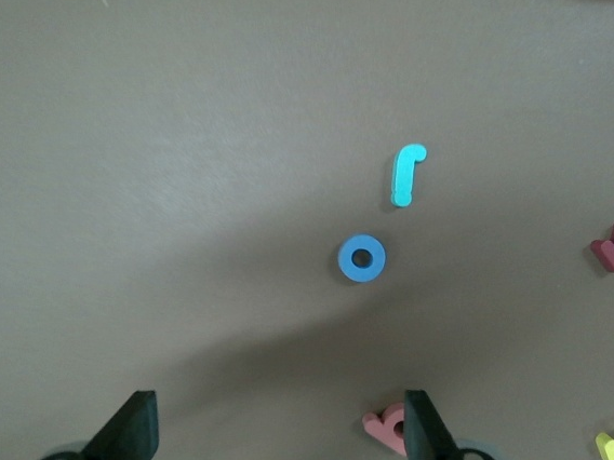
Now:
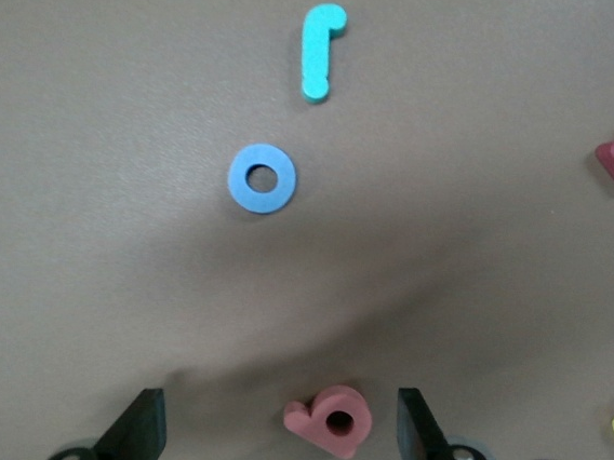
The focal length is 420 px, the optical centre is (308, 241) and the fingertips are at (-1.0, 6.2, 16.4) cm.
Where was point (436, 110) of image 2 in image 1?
[481, 214]
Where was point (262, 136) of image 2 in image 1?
[363, 228]
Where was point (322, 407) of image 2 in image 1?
[391, 418]
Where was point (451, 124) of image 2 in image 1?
[491, 224]
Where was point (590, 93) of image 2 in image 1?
[588, 205]
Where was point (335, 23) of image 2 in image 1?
[419, 156]
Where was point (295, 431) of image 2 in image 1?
[374, 435]
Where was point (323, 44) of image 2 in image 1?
[410, 171]
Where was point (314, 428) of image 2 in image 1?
[386, 433]
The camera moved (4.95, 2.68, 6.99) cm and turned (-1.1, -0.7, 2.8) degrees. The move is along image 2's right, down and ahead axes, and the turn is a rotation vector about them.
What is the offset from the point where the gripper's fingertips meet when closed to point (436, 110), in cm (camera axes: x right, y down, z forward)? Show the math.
Match in image 1: (481, 214)
Lens distortion: small
Corrected for the turn = (481, 214) rotated by (1.1, 0.7, -2.8) degrees = (486, 197)
Disparity in y = 197 − 110 = 87 px
Pixels from centre = 197 − 241 = -44 px
Depth = (focal length × move down − pixels from centre × move ahead) ÷ disparity = (420 × 2.68 − (-44) × 6.99) ÷ 87 = (1125.6 − (-307.56)) ÷ 87 = 1433.16 ÷ 87 = 16.5 cm
Right of the camera = (x − centre x) × depth ÷ focal length = (436 − 308) × 16.5 ÷ 420 = 5.0 cm
Down from the camera = (y − centre y) × depth ÷ focal length = (110 − 241) × 16.5 ÷ 420 = -5.1 cm
From the fingertips = (right, down, depth) − fingertips = (5.0, -5.1, 16.5) − (-1.0, 6.2, 16.4) = (6.0, -11.3, 0.1) cm
Would closing now pinch that exact spot? no
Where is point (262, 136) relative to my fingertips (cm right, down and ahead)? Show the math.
Match in image 1: (363, 228)
Lens distortion: small
Corrected for the turn = (363, 228) rotated by (1.1, 0.7, -2.8) degrees = (367, 217)
Disparity in x = 367 − 262 = 105 px
Pixels from centre = 367 − 308 = 59 px
Depth = (focal length × move right − pixels from centre × move ahead) ÷ disparity = (420 × 4.95 − 59 × 6.99) ÷ 105 = (2079 − 412.41) ÷ 105 = 1666.59 ÷ 105 = 15.9 cm
Right of the camera = (x − centre x) × depth ÷ focal length = (262 − 308) × 15.9 ÷ 420 = -1.7 cm
Down from the camera = (y − centre y) × depth ÷ focal length = (136 − 241) × 15.9 ÷ 420 = -4.0 cm
From the fingertips = (right, down, depth) − fingertips = (-1.7, -4.0, 15.9) − (-1.0, 6.2, 16.4) = (-0.7, -10.2, -0.5) cm
Would closing now pinch that exact spot? no
